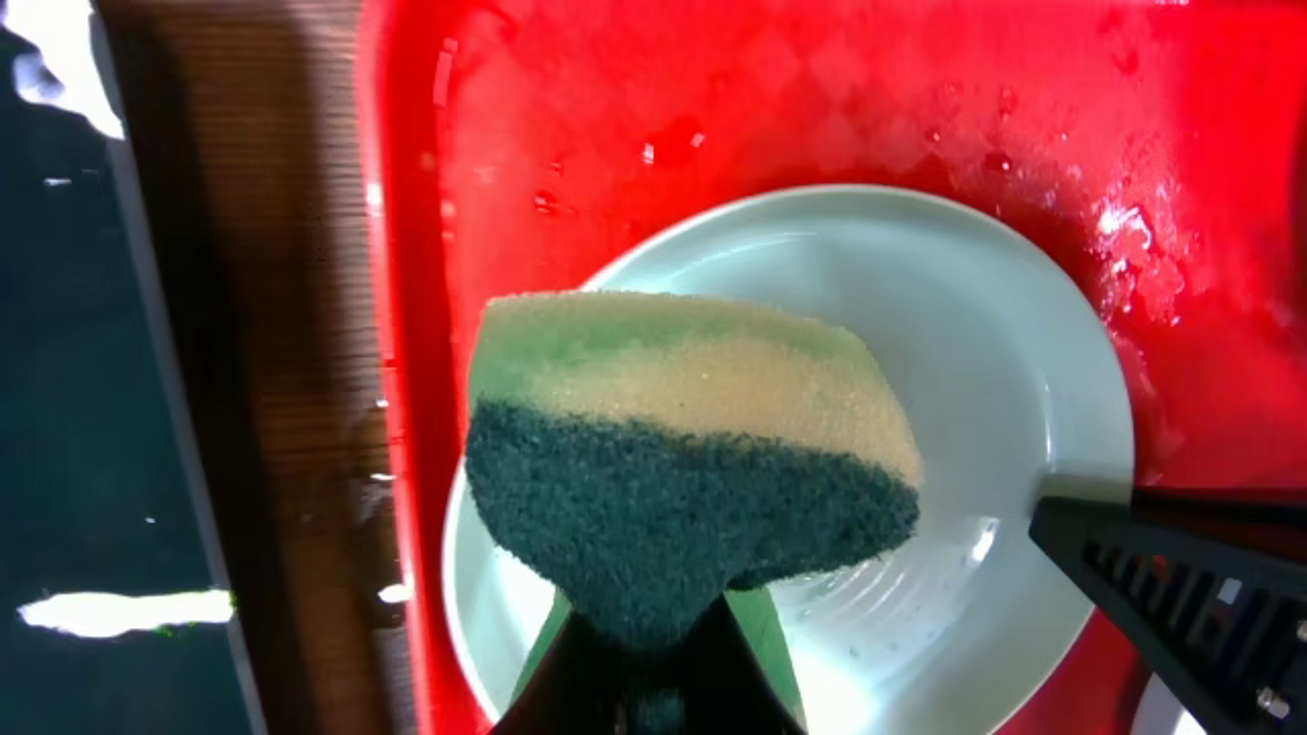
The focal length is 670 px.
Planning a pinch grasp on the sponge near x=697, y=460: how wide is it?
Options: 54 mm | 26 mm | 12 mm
54 mm
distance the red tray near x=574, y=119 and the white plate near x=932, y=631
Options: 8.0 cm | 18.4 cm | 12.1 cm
18.4 cm
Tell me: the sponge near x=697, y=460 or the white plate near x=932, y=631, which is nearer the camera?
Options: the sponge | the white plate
the sponge
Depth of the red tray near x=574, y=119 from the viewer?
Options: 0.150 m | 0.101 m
0.150 m
